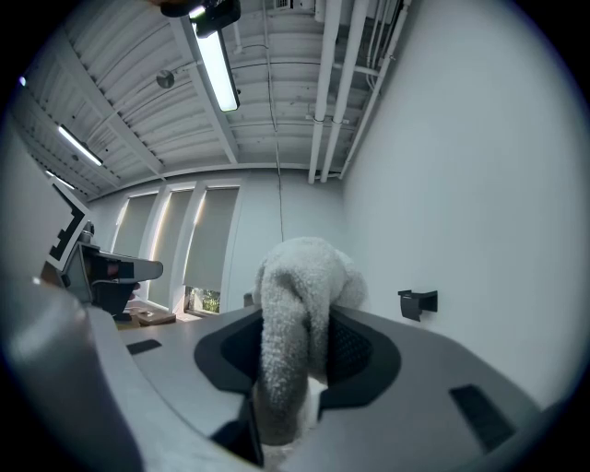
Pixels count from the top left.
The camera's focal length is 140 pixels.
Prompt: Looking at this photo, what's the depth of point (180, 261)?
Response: 161 cm.

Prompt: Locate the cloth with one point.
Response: (298, 323)

